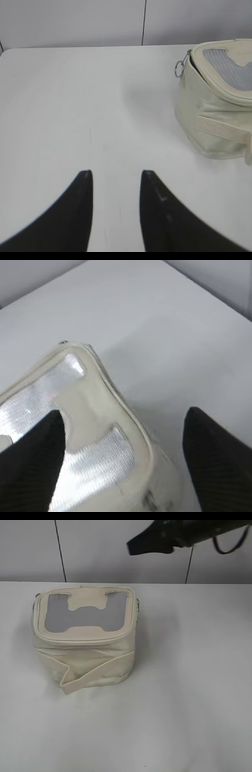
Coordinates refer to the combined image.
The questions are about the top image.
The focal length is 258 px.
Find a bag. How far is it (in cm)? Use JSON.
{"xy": [225, 115], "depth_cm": 39.2}
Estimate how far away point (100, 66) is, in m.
0.66
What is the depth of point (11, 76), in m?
0.63
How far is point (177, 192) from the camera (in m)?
0.40
